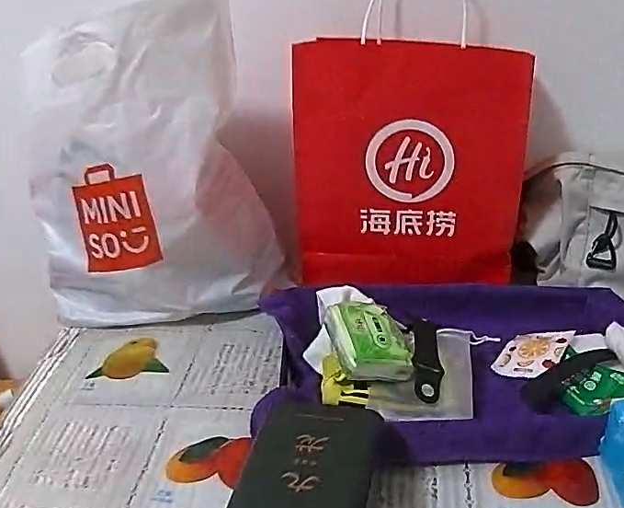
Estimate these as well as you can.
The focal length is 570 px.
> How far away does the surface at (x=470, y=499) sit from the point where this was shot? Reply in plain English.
The range from the camera to the surface at (x=470, y=499) is 14.0 inches.
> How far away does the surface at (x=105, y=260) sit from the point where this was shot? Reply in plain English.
The range from the camera to the surface at (x=105, y=260) is 21.0 inches.
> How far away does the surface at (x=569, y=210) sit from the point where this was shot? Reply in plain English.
The range from the camera to the surface at (x=569, y=210) is 22.4 inches.
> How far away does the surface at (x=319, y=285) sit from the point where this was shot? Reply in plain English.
The range from the camera to the surface at (x=319, y=285) is 24.6 inches.
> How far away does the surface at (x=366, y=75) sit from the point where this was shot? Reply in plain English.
The range from the camera to the surface at (x=366, y=75) is 20.7 inches.
